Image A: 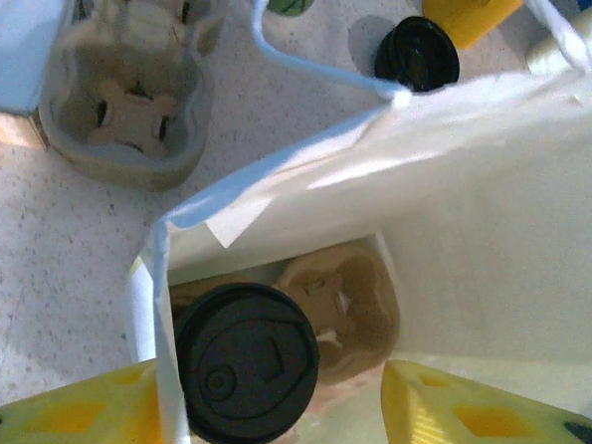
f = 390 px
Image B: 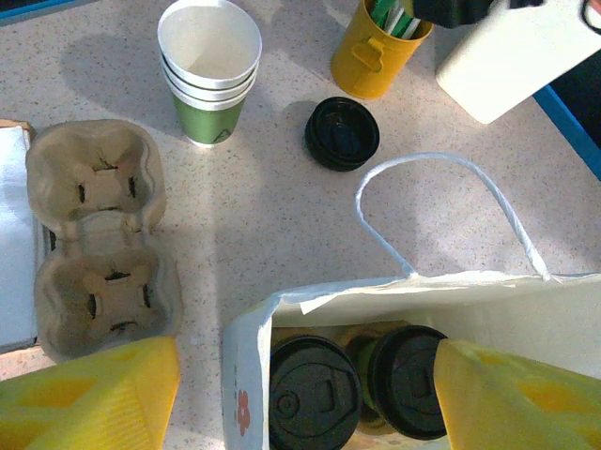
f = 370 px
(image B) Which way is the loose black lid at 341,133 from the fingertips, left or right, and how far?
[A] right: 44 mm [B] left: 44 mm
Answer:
A
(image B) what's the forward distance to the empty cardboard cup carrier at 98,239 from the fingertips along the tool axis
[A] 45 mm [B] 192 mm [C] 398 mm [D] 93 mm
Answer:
B
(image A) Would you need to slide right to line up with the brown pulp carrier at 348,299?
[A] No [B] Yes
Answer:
B
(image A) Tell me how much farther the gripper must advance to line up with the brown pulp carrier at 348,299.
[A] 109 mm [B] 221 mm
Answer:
B
